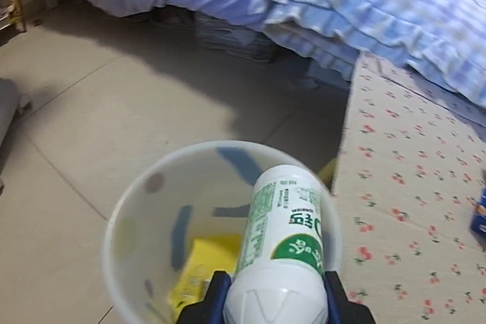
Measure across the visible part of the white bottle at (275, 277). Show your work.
Actual size ~ 3.2 cm
Endpoints: (237, 268), (325, 290)
Size in the image = sqrt((325 - 237)**2 + (290 - 268)**2) = 91 px
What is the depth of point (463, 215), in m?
0.286
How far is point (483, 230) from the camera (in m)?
0.265
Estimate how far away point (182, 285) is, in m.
0.303
